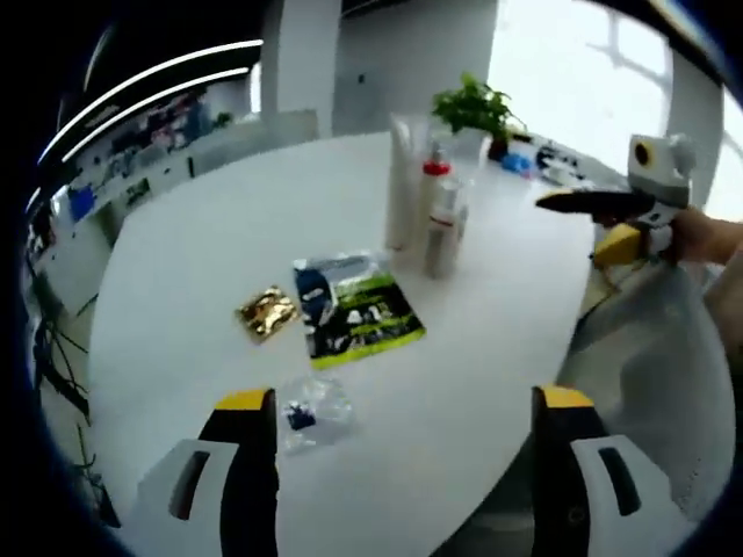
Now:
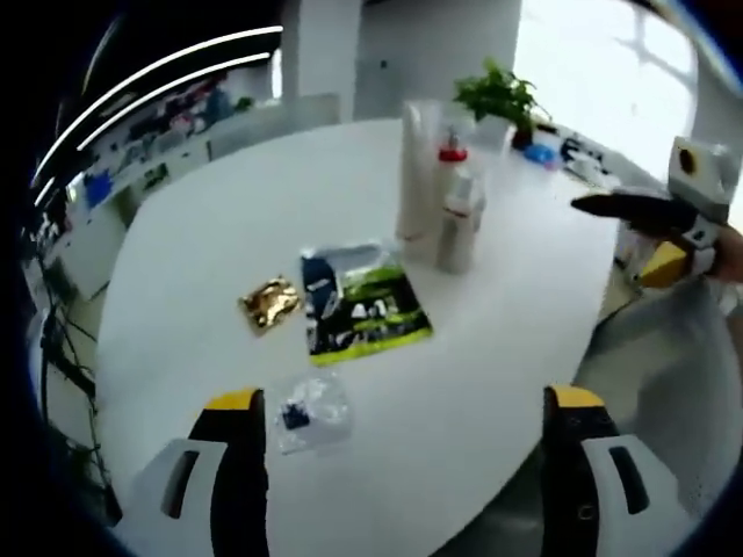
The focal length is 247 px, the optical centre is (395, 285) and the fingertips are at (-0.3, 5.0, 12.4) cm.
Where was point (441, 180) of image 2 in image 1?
[427, 192]
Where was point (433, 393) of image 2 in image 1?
[430, 390]
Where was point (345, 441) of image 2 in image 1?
[348, 441]
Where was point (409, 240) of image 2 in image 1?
[397, 250]
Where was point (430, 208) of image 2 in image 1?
[416, 218]
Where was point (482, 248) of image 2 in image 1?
[466, 255]
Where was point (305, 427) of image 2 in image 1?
[311, 427]
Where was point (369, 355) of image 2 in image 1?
[367, 357]
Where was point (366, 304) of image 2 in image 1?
[360, 310]
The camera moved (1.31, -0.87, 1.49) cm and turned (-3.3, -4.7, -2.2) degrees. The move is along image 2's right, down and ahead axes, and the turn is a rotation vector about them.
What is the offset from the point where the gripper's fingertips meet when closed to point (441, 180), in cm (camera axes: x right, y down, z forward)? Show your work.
Match in image 1: (427, 192)
Lens distortion: too large to triangulate
Depth by eye ≈ 24.5 cm
Right of the camera ≈ 5.0 cm
Down from the camera ≈ -11.3 cm
From the fingertips = (right, down, depth) - fingertips = (5.0, -11.3, 24.5) - (-0.3, 5.0, 12.4) = (5.3, -16.3, 12.1) cm
Would the fingertips close on that exact spot? no
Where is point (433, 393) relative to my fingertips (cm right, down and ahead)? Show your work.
Match in image 1: (430, 390)
Lens distortion: too large to triangulate
Depth by eye ≈ 19.1 cm
Right of the camera ≈ 3.2 cm
Down from the camera ≈ 9.0 cm
From the fingertips = (right, down, depth) - fingertips = (3.2, 9.0, 19.1) - (-0.3, 5.0, 12.4) = (3.5, 4.0, 6.7) cm
Would the fingertips close on that exact spot? no
